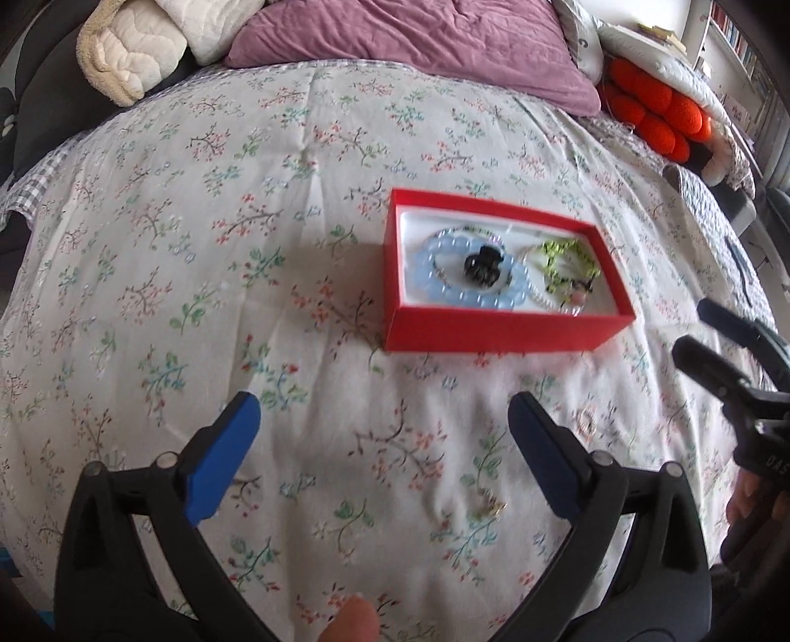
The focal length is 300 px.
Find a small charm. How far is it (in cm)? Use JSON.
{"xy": [481, 268], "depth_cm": 17.7}
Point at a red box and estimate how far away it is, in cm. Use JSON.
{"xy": [413, 328], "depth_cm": 16.5}
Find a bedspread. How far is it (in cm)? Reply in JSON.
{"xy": [204, 255], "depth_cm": 20.6}
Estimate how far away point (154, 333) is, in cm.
17.0
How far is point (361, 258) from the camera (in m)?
0.224
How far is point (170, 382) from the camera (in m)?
0.156
